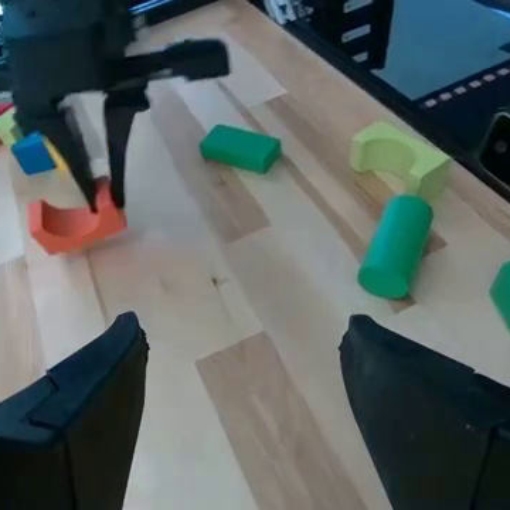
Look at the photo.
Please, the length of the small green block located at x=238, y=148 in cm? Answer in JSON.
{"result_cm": 6.3}

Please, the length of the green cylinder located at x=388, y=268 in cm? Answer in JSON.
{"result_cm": 6.6}

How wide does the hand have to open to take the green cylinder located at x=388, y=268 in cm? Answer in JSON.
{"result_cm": 2.8}

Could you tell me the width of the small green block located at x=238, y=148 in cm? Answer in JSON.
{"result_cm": 3.1}

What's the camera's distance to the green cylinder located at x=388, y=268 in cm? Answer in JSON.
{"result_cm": 25.7}

